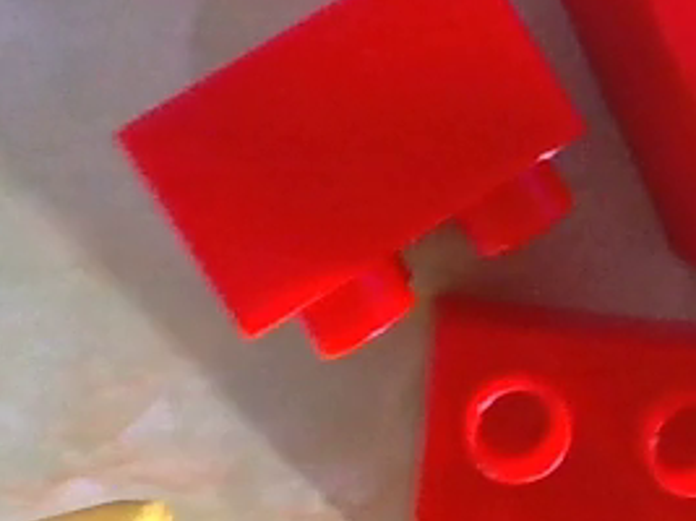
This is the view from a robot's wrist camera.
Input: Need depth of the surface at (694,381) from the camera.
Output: 91 millimetres.
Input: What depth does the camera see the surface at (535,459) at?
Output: 91 millimetres.
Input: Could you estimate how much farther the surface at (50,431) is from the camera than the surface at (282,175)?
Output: 36 millimetres.
